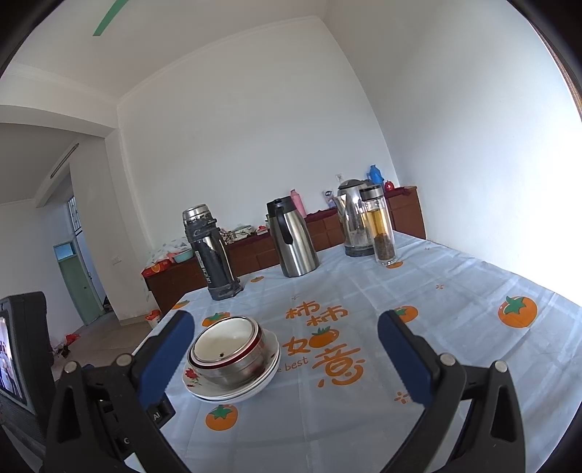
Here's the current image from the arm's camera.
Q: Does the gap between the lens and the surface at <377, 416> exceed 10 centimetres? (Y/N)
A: Y.
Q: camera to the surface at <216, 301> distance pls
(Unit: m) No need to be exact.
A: 0.75 metres.
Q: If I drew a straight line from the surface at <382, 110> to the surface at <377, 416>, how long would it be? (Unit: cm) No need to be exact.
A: 303 centimetres.
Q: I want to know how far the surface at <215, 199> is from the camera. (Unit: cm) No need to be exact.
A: 278 centimetres.
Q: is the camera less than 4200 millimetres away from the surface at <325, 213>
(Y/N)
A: Y.
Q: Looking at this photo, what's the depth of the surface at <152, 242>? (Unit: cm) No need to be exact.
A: 294 centimetres.
